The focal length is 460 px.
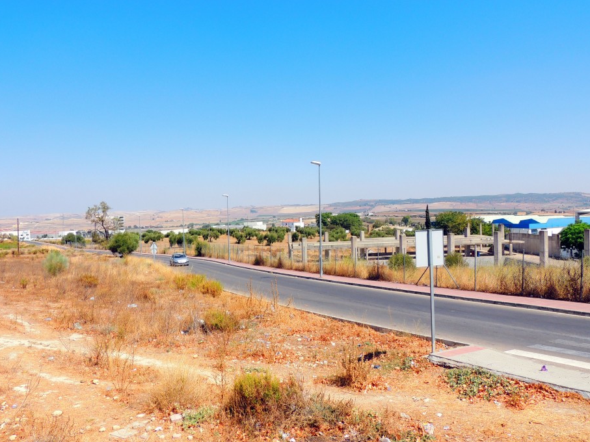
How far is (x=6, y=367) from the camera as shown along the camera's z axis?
897 cm

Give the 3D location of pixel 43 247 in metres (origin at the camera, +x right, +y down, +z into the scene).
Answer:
(-36.18, 3.91, 65.58)

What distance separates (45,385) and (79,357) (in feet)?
6.32

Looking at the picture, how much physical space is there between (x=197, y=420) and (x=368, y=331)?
725cm

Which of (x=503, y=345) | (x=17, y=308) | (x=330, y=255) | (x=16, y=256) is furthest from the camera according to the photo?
(x=16, y=256)

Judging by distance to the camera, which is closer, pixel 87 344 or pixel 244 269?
pixel 87 344

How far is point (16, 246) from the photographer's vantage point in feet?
231

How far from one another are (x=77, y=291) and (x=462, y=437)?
19506mm

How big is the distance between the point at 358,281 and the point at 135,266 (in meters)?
17.7

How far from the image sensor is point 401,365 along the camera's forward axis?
928 centimetres

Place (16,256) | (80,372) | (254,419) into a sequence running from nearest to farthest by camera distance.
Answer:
(254,419) < (80,372) < (16,256)

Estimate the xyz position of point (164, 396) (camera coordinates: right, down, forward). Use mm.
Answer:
(-1942, 2627, 6862)

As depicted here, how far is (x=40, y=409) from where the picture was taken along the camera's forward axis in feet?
22.3

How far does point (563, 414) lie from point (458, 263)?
21260 millimetres

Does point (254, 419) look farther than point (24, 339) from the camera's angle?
No

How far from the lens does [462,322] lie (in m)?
14.2

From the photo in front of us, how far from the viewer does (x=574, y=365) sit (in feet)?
30.1

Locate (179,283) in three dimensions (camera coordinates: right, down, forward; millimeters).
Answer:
(-5871, 3156, 23300)

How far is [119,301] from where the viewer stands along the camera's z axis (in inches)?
705

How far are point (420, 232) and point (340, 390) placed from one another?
3672 millimetres

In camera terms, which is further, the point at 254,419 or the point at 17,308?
the point at 17,308

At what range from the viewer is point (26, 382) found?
8.03 m

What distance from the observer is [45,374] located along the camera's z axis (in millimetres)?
8573
